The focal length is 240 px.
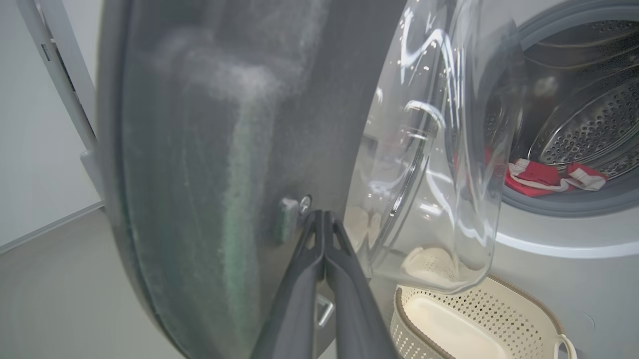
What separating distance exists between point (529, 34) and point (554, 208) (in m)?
0.283

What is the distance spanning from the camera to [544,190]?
1.377 feet

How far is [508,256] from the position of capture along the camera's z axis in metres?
0.453

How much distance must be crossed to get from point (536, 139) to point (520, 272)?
361 millimetres

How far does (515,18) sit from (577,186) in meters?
0.308

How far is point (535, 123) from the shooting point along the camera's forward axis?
0.588m

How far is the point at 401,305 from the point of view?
422 millimetres

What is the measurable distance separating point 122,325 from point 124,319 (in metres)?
0.014

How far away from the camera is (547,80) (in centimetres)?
53.7

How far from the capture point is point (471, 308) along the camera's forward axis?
52.5 centimetres

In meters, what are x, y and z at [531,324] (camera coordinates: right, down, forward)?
(0.406, 0.259, 0.443)

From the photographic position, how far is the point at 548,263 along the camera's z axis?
0.424 meters

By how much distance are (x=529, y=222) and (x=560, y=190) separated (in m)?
0.079

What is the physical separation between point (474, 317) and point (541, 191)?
0.306m

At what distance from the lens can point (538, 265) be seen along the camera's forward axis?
0.433 m

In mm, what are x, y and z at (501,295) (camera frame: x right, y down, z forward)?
(365, 212, 474)

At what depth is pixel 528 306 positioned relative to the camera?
1.459 feet

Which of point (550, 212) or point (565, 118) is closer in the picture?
point (550, 212)

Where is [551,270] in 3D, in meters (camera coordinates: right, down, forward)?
(0.425, 0.148, 0.426)

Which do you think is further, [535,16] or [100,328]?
[100,328]
